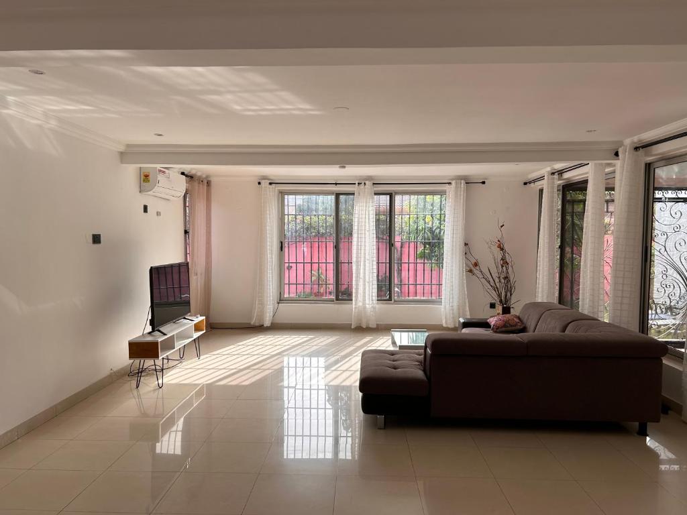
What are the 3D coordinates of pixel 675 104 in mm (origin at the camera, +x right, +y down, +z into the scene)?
(2468, -1135, 3545)

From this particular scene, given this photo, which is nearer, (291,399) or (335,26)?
(335,26)

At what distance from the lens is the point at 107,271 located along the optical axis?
488cm

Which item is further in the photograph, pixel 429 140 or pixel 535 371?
pixel 429 140

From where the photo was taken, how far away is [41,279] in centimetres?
387

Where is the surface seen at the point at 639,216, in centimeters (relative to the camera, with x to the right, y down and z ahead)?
(282, -39, 454)

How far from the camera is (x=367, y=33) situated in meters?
2.22

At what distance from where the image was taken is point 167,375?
5270 mm

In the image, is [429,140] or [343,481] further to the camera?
[429,140]

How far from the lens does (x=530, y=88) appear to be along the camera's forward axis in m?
3.16

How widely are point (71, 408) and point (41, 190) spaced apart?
6.30 feet

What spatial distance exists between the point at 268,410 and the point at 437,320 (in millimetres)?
4213

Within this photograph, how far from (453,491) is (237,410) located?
6.80 feet

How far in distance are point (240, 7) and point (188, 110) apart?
1.70 m

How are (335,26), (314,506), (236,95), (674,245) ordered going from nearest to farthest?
(335,26), (314,506), (236,95), (674,245)

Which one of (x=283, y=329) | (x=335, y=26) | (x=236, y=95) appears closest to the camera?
(x=335, y=26)

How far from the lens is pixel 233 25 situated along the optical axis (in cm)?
225

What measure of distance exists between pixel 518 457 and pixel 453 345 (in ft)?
2.90

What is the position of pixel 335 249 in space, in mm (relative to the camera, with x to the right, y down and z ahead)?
(-140, -140, 7969)

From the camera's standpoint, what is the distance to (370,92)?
10.8 feet

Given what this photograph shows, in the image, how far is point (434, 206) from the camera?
25.9 ft

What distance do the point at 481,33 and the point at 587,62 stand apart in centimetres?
60

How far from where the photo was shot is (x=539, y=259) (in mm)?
6445
